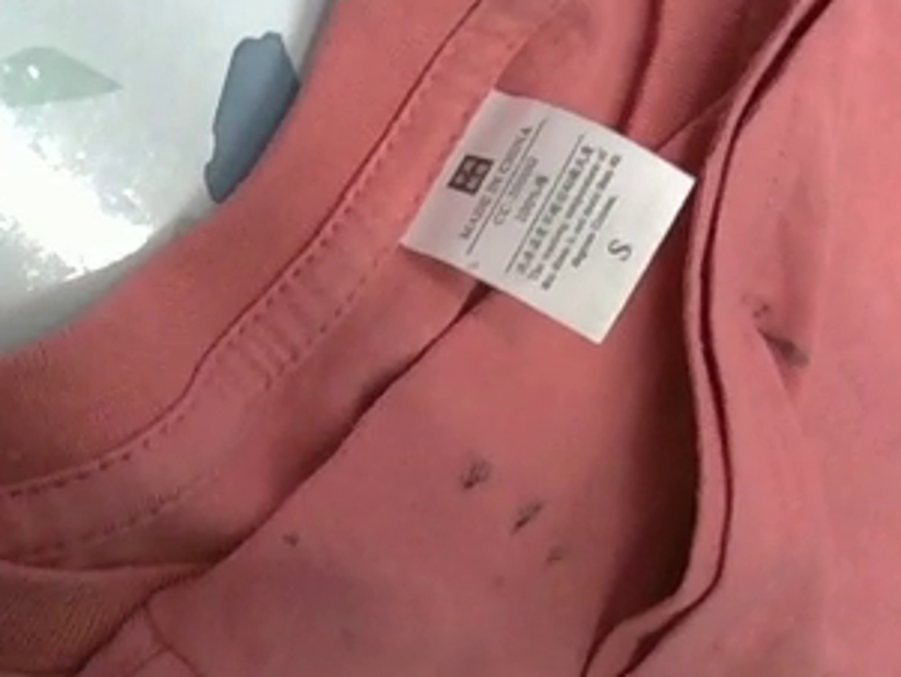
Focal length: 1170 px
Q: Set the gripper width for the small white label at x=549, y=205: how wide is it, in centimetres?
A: Approx. 3.1 cm.
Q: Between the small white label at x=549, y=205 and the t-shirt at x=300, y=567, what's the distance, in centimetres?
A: Approx. 6.2 cm.
